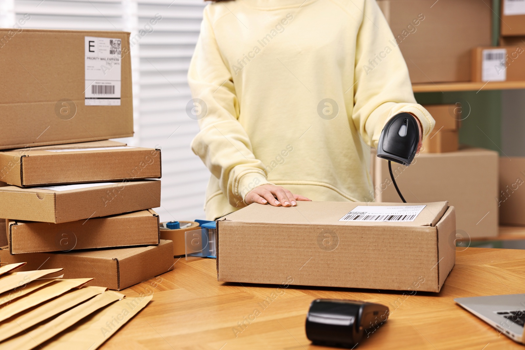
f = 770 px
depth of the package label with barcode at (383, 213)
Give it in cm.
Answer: approx. 118.9cm
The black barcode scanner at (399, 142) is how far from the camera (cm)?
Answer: approx. 123.9cm
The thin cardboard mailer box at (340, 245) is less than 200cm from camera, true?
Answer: yes
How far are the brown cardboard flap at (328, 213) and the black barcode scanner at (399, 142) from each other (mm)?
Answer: approx. 165mm
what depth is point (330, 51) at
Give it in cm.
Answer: approx. 158.9cm
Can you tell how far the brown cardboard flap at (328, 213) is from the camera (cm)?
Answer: approx. 120.7cm
